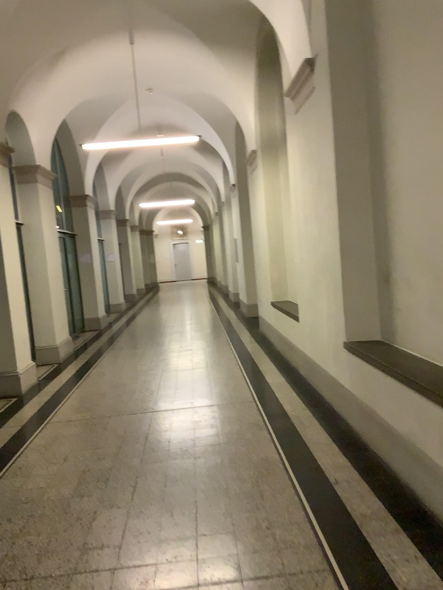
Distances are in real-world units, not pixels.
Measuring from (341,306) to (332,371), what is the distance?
28.9 inches

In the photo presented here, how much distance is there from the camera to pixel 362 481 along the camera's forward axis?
3.03 meters

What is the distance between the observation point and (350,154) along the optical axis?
148 inches

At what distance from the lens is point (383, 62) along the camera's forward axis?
11.0ft

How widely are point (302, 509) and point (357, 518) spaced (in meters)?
0.31

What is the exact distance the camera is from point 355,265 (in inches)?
152

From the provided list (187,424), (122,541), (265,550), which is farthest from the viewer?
(187,424)

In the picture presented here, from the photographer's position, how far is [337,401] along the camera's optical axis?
435 cm

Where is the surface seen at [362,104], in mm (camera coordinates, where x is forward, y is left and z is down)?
(3697, -1065, -1391)

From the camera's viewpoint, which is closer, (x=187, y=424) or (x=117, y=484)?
(x=117, y=484)

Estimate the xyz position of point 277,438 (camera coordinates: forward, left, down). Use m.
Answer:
(3.85, -0.44, 1.17)

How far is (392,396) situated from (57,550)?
2102mm

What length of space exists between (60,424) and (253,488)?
230 centimetres

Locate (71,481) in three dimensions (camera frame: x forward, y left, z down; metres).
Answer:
(3.36, 1.02, 1.32)

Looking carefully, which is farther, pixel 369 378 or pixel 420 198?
pixel 369 378

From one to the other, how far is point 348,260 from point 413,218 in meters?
0.81

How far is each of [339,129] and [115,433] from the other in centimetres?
310

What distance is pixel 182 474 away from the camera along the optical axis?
3.33m

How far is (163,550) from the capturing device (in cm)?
249

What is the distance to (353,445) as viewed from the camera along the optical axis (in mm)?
3623

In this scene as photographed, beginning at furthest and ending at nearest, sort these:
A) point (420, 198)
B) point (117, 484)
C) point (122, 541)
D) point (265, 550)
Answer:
1. point (117, 484)
2. point (420, 198)
3. point (122, 541)
4. point (265, 550)

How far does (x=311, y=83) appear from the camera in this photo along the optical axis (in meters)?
4.20

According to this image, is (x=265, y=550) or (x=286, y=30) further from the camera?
(x=286, y=30)
